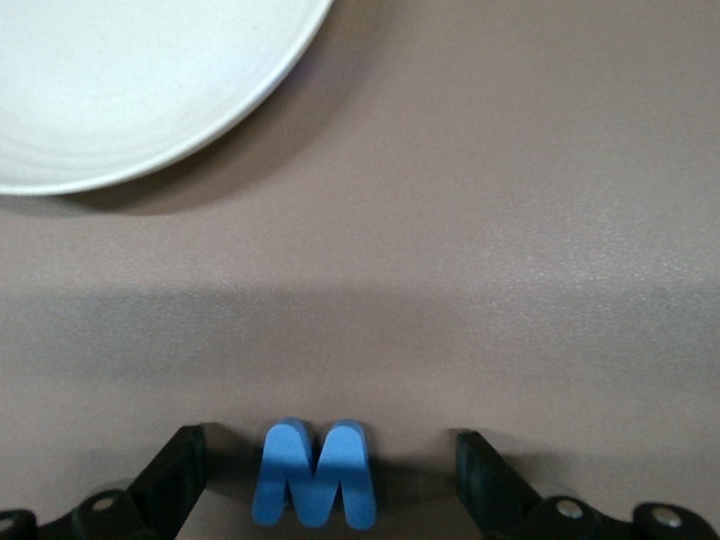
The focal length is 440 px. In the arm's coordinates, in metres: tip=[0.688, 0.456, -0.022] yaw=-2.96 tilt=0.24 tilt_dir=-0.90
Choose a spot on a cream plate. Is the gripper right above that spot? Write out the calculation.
Cream plate: pixel (135, 90)
Spot straight below the gripper: (334, 430)
Gap right in the picture ≈ -0.066 m
Gap up in the picture ≈ 0.124 m
Picture right, in the arm's axes = (cos(yaw), sin(yaw)) = (cos(-2.96), sin(-2.96)) = (-0.984, -0.181)
Picture up, in the arm's axes = (-sin(yaw), cos(yaw)) = (0.181, -0.984)
Move = gap right × picture right + gap up × picture up = -0.066 × (-0.984, -0.181) + 0.124 × (0.181, -0.984) = (0.087, -0.110) m
Target = tip + move = (0.688, 0.456) + (0.087, -0.110) = (0.775, 0.346) m
Length of the move = √(0.087² + (-0.110)²) = 0.140 m
Lined up (within 0.02 m)? 0.140 ≥ 0.02, so no
